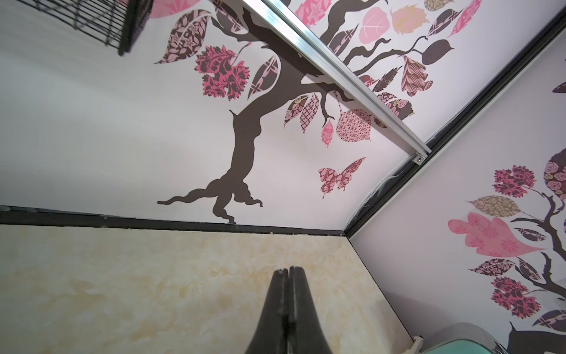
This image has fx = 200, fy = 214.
Taking depth into account, the spot at pixel (x=175, y=57) and the spot at pixel (x=184, y=142) are 13.5cm apart.
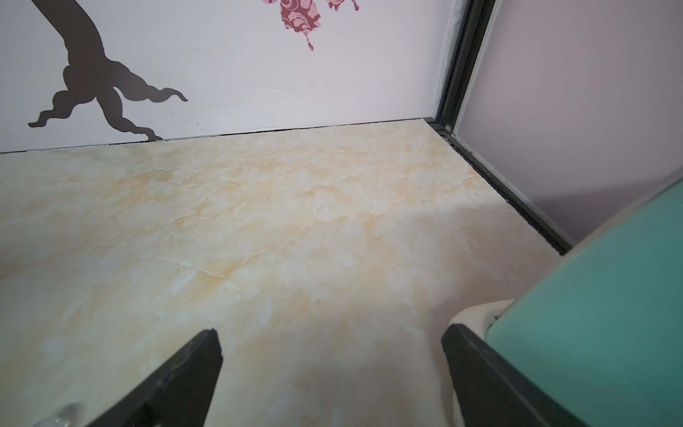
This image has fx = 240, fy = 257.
Taking depth into account, the spot at pixel (x=202, y=146) and the spot at pixel (x=158, y=315) are 27.7cm apart.
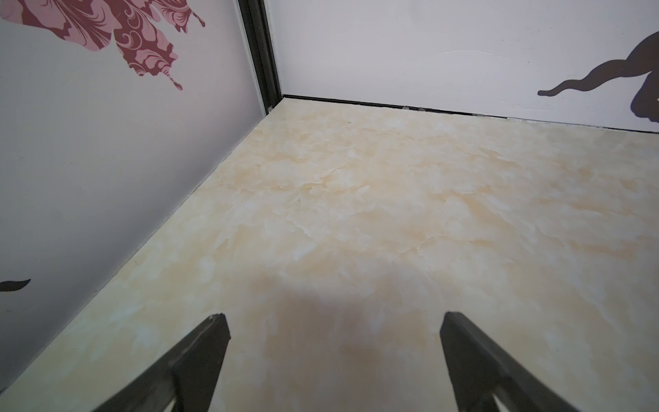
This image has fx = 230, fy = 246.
Taking depth into account, the spot at pixel (x=124, y=232) and the spot at pixel (x=276, y=109) are 27.0cm apart.
